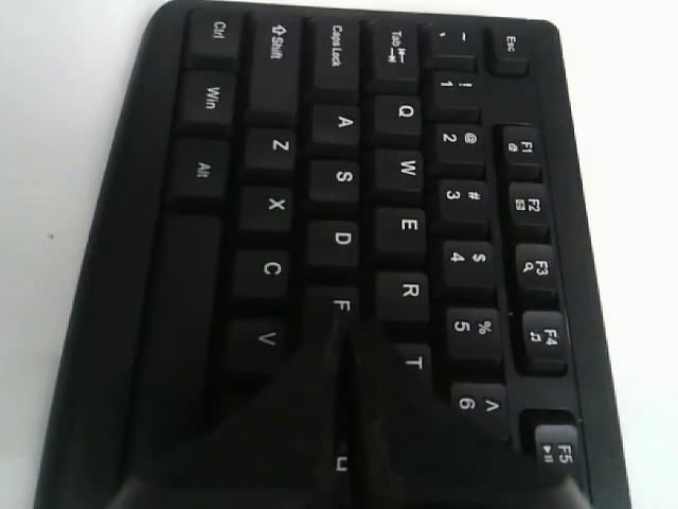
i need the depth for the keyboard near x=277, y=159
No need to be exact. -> 15cm
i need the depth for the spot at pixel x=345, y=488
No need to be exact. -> 12cm
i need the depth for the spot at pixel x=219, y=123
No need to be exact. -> 15cm
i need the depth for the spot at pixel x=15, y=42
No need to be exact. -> 18cm
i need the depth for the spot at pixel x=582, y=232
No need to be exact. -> 15cm
